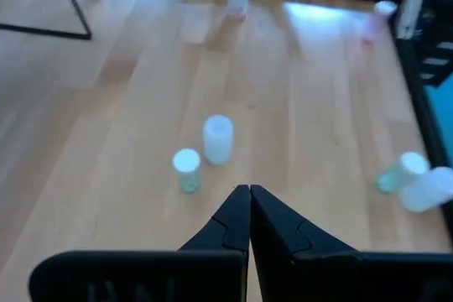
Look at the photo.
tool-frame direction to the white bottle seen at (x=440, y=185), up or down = down
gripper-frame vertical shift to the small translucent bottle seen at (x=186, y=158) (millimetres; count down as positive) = 43
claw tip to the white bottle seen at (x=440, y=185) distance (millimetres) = 269
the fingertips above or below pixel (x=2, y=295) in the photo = above
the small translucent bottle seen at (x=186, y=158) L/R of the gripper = left
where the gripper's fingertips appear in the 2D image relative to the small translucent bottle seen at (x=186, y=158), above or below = below
